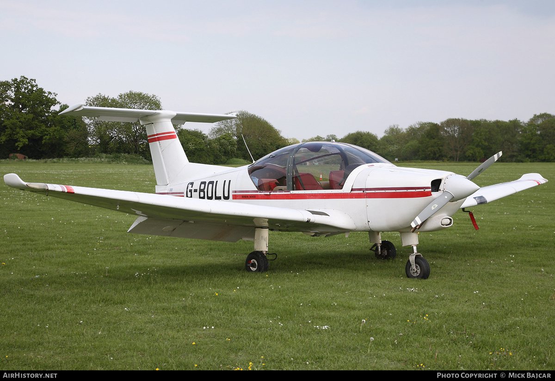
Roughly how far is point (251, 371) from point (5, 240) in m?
8.62

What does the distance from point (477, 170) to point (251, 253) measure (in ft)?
12.4

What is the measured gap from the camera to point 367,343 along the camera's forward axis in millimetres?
4062

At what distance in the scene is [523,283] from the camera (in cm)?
622

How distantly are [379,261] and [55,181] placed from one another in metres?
25.3

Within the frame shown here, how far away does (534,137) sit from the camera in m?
70.9

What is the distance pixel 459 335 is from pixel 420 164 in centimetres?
4259

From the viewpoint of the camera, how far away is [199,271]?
7.33 m

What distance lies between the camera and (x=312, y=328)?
447cm

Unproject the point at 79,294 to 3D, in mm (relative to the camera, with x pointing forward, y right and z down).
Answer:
(5801, -2616, 1377)

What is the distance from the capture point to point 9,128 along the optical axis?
67062 mm

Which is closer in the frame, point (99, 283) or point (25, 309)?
point (25, 309)

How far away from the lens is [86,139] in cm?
7150

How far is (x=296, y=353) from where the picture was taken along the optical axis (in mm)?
3834

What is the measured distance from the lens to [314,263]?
8.01 meters

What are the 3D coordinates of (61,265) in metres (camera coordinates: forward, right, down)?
(7.74, -3.82, 1.32)

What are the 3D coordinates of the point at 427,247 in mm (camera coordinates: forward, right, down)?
(9406, 3220, 1221)

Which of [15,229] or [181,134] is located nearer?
[15,229]

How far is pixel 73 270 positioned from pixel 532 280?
7.19 meters

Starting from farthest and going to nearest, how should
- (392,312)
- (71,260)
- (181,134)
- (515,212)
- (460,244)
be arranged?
(181,134)
(515,212)
(460,244)
(71,260)
(392,312)

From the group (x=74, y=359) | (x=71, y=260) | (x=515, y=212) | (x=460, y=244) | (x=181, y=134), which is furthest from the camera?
(x=181, y=134)

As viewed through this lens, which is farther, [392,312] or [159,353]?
[392,312]

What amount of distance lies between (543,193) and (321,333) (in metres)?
22.1
